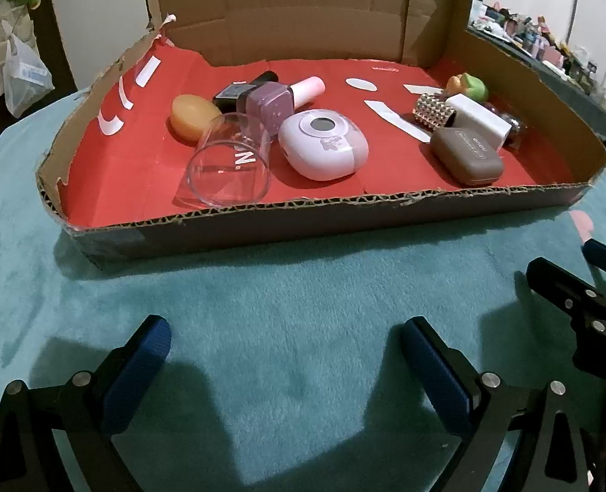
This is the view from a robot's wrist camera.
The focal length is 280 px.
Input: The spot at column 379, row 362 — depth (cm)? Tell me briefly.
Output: About 10.3 cm.
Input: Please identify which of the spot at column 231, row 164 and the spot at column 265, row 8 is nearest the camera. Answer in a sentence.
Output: The spot at column 231, row 164 is nearer.
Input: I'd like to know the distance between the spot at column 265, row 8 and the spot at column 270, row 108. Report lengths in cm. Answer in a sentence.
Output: They're about 18.3 cm apart.
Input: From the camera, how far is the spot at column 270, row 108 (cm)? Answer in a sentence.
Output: The depth is 15.2 cm.
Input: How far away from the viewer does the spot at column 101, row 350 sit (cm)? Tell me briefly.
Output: About 9.5 cm from the camera.
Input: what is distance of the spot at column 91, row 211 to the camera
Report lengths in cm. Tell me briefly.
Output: Close to 10.4 cm.
